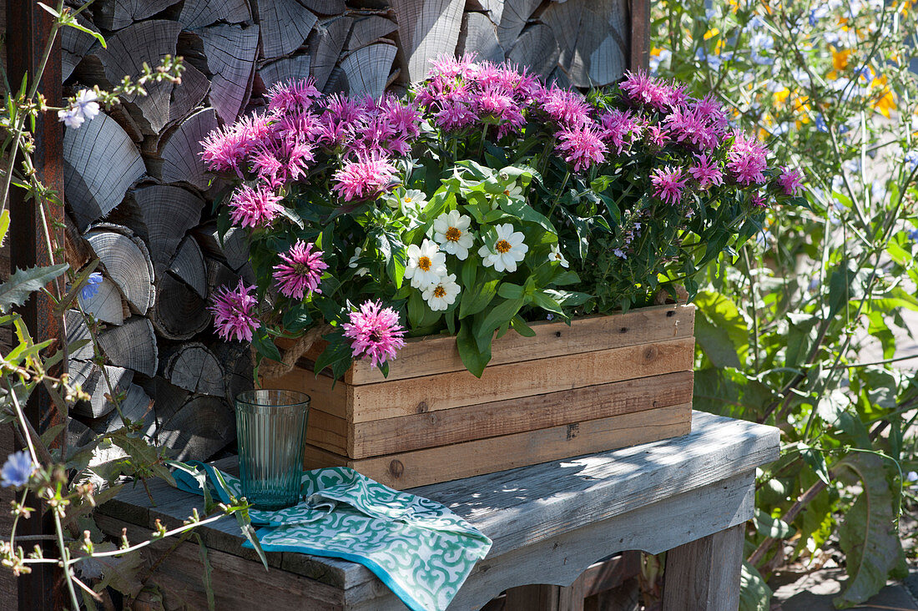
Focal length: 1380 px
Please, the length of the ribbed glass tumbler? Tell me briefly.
0.4 feet, roughly.
